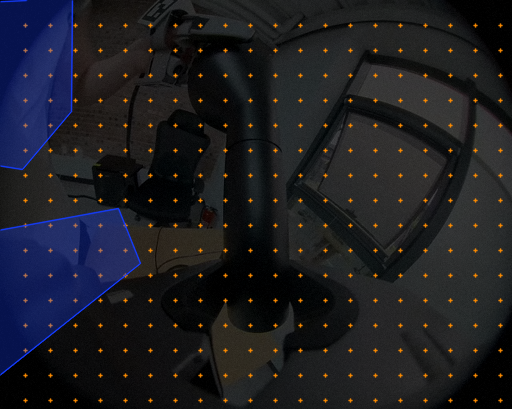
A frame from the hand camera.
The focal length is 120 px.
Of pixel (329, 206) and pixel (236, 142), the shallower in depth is pixel (236, 142).
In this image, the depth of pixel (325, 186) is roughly 104.2 centimeters.
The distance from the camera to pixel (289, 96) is 73.1 centimeters.
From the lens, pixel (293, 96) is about 70.8 centimeters away.
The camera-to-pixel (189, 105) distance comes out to 106.9 centimeters.
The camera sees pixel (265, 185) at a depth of 7.9 centimeters.
